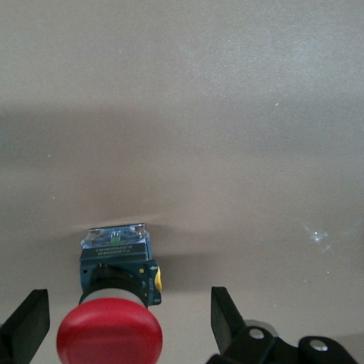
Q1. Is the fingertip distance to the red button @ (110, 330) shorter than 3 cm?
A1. no

